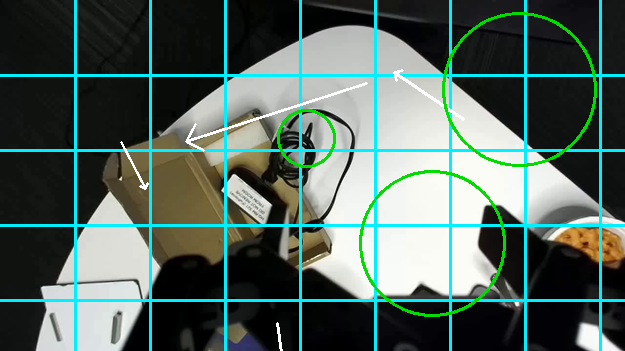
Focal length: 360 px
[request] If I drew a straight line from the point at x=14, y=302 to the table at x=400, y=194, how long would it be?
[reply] 76.7 inches
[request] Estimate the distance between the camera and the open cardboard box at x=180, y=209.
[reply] 21.2 inches
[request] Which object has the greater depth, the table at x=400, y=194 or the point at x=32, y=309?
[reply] the point at x=32, y=309
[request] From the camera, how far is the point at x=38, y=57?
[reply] 55.5 inches
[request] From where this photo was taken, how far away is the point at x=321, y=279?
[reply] 3.7 inches
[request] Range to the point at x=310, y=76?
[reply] 22.8 inches
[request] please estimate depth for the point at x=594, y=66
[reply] 48.3 inches
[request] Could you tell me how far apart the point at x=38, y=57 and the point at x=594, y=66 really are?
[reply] 80.9 inches
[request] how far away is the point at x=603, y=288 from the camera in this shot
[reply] 4.4 inches
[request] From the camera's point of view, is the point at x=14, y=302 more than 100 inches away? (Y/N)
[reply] N
